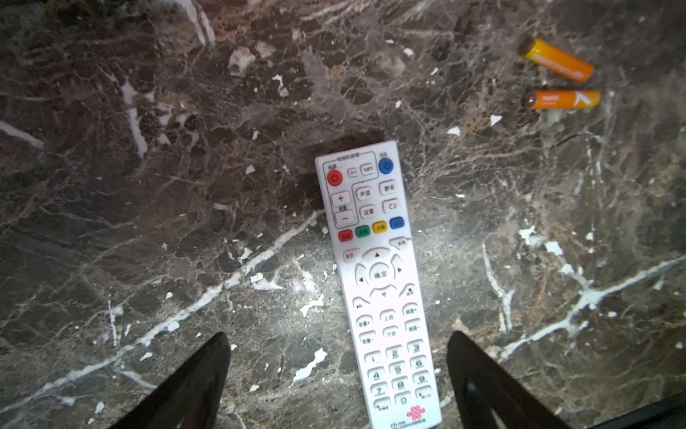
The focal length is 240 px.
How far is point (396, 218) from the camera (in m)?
0.15
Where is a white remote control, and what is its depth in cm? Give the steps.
Location: (360, 176)
Edge pixels: (344, 297), (418, 282)
Span in the image = √((418 - 344)² + (297 - 282)²) = 76 px
Real span ≈ 4.8 cm
Depth = focal length × real span / span in the image = 240 × 4.8 / 76 = 15.2 cm
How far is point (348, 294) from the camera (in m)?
0.15
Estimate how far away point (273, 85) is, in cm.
14.5
